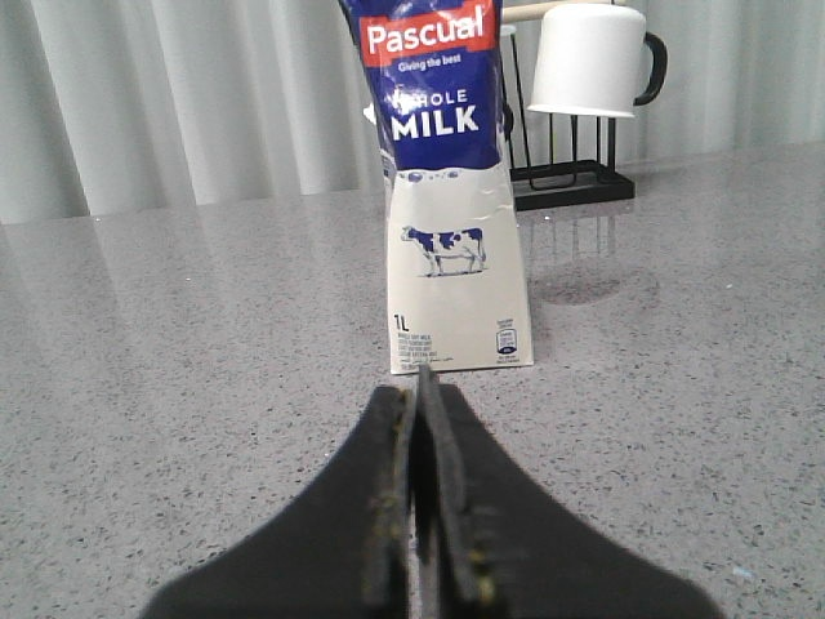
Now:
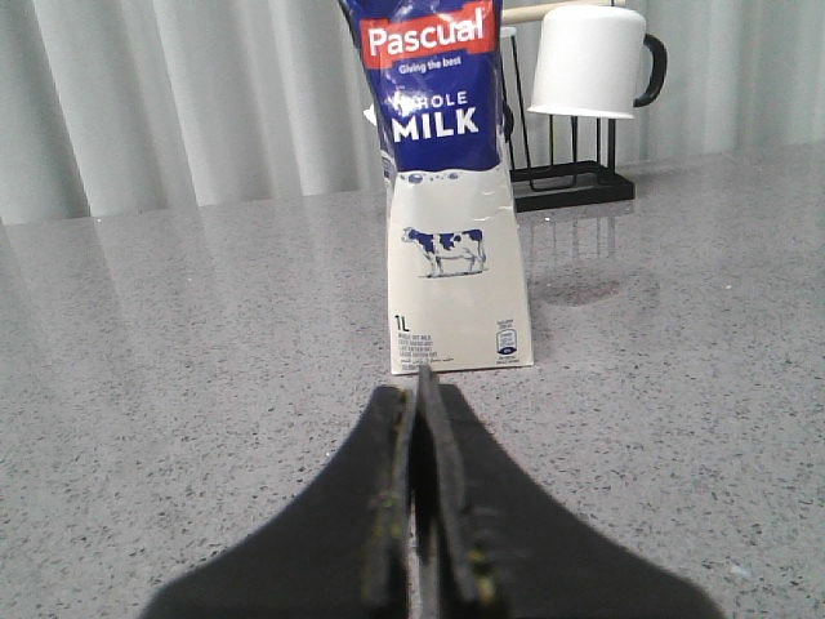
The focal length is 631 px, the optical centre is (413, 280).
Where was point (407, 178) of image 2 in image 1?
[407, 177]
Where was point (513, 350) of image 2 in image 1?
[513, 349]
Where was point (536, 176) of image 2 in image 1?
[536, 174]
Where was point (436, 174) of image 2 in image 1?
[436, 173]
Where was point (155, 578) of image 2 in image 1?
[153, 579]
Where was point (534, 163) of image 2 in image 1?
[534, 162]
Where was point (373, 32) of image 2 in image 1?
[372, 30]
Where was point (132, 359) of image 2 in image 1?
[130, 358]
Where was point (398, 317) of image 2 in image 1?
[398, 317]
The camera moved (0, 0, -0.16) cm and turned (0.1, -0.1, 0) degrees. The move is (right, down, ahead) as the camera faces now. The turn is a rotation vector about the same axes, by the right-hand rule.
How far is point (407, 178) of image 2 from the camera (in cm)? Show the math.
Match in image 1: (407, 177)
Lens distortion: small
With the camera's turn undone = (407, 177) rotated by (-0.1, 0.1, 0) degrees = (408, 178)
Parallax in x = 408 - 407 = 1 px, too small to triangulate
Estimated depth ≈ 27.9 cm
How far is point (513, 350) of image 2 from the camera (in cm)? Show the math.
Match in image 1: (513, 349)
Lens distortion: small
With the camera's turn undone = (513, 349) rotated by (-0.1, 0.1, 0) degrees = (514, 350)
Parallax in x = 514 - 513 = 1 px, too small to triangulate
Estimated depth ≈ 32.3 cm
